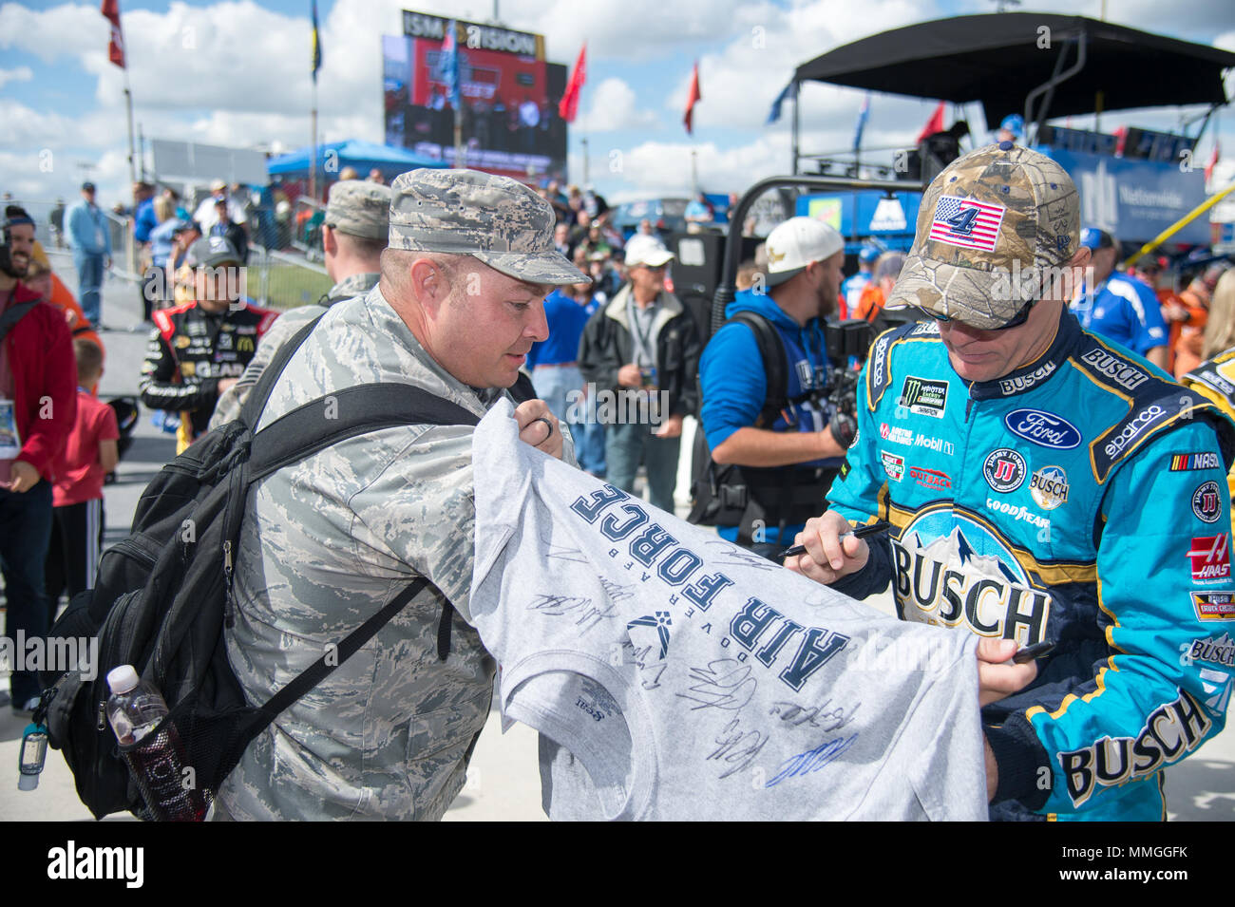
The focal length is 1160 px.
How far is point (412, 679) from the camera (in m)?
1.278
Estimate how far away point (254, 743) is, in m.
1.276
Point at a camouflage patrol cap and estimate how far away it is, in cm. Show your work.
Pixel: (481, 223)
Edges: (391, 192), (589, 277)
Apparent size = sqrt((589 - 391)**2 + (277 - 192)**2) = 215 px
Physical size ~ 23.2 cm
Distance = focal length * physical size / apparent size = 1160 * 23.2 / 215 = 125.2 cm
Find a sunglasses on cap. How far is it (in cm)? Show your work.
Pixel: (1001, 327)
Edges: (910, 306), (1028, 317)
Apparent size = sqrt((1028 - 910)**2 + (317 - 306)**2) = 119 px
Physical size ~ 12.7 cm
Distance = focal length * physical size / apparent size = 1160 * 12.7 / 119 = 123.8 cm
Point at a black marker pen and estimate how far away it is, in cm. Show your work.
Pixel: (853, 532)
Edges: (777, 556), (890, 523)
Apparent size = sqrt((890 - 777)**2 + (556 - 523)**2) = 118 px
Physical size ~ 14.9 cm
Distance = focal length * physical size / apparent size = 1160 * 14.9 / 118 = 146.5 cm
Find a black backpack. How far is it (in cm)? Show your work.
Pixel: (194, 592)
Edges: (79, 795), (350, 387)
Apparent size = sqrt((350 - 79)**2 + (795 - 387)**2) = 490 px
Physical size ~ 52.9 cm
Distance = focal length * physical size / apparent size = 1160 * 52.9 / 490 = 125.2 cm
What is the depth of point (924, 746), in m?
1.045
